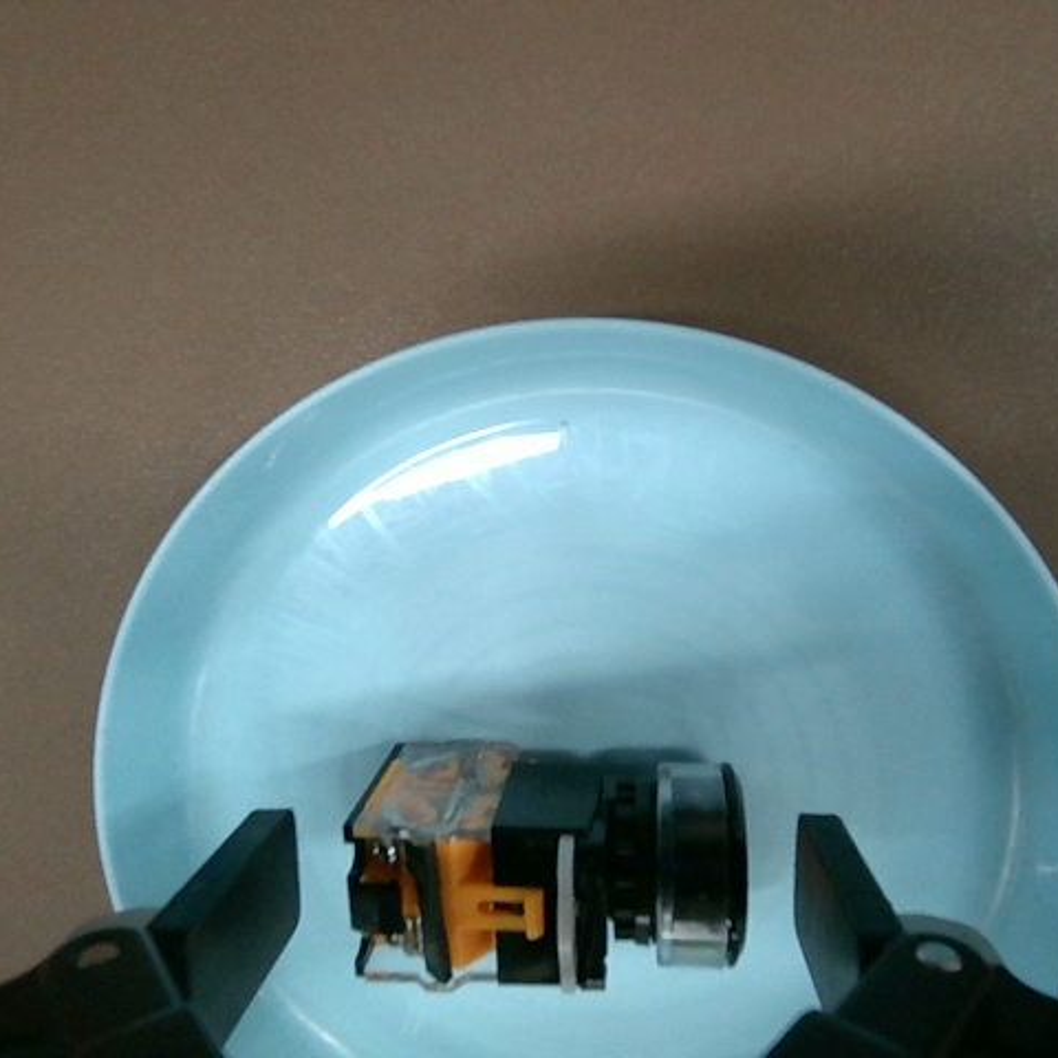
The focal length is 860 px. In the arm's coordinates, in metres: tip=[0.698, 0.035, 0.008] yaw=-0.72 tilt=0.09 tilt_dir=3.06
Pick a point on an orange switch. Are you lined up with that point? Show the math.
Orange switch: at (527, 867)
Going straight down, the gripper lands at: (546, 861)
Offset right in the image ≈ 0.001 m
Offset up in the image ≈ 0.013 m
Image right, in the arm's axes = (cos(yaw), sin(yaw)) = (cos(-0.72), sin(-0.72)) = (0.752, -0.659)
Image up, in the arm's axes = (-sin(yaw), cos(yaw)) = (0.659, 0.752)
Move = offset right · image right + offset up · image up = 0.001 · (0.752, -0.659) + 0.013 · (0.659, 0.752) = (0.009, 0.009) m
Target = tip + move = (0.698, 0.035) + (0.009, 0.009) = (0.707, 0.044) m
Distance to move = √(0.009² + 0.009²) = 0.013 m
Lined up (within 0.02 m)? 0.013 < 0.02, so yes
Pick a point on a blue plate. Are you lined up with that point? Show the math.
Blue plate: at (329, 574)
Going straight down, the gripper lands at: (546, 861)
Offset right in the image ≈ -0.039 m
Offset up in the image ≈ 0.056 m
Image right, in the arm's axes = (cos(yaw), sin(yaw)) = (cos(-0.72), sin(-0.72)) = (0.752, -0.659)
Image up, in the arm's axes = (-sin(yaw), cos(yaw)) = (0.659, 0.752)
Move = offset right · image right + offset up · image up = -0.039 · (0.752, -0.659) + 0.056 · (0.659, 0.752) = (0.008, 0.068) m
Target = tip + move = (0.698, 0.035) + (0.008, 0.068) = (0.706, 0.103) m
Distance to move = √(0.008² + 0.068²) = 0.068 m
Lined up (within 0.02 m)? 0.068 ≥ 0.02, so no
